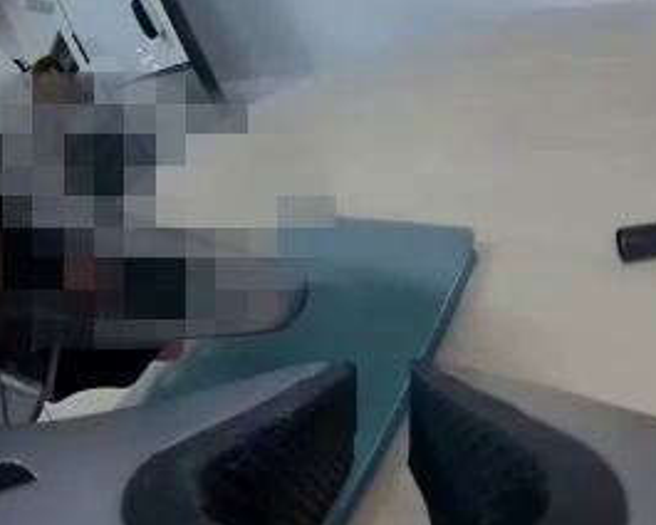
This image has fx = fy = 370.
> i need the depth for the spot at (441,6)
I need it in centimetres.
63.3 centimetres.
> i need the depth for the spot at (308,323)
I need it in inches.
8.7 inches.
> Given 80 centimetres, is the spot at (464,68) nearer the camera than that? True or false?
True.
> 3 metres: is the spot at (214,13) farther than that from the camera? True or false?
False.
